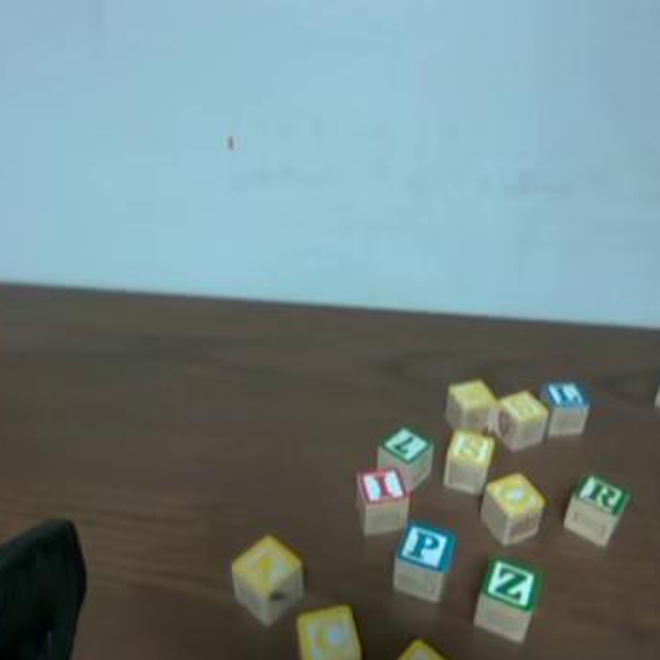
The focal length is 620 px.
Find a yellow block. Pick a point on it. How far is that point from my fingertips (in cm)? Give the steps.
Where the fingertips would meet: pixel (366, 556), depth ≈ 9.5 cm
Yellow block: pixel (268, 574), depth ≈ 35.0 cm
Ahead = object depth - fingertip depth = 35.0 - 9.5 = 25.5 cm
Right of the fingertips ≈ -5.8 cm
Down from the fingertips ≈ 10.0 cm
Straight-line distance = sqrt(ahead^2 + right^2 + down^2) = sqrt(25.5^2 + (-5.8)^2 + 10.0^2) = 28.0 cm
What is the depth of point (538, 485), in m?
0.45
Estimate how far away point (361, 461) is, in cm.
47.0
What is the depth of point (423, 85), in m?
0.54
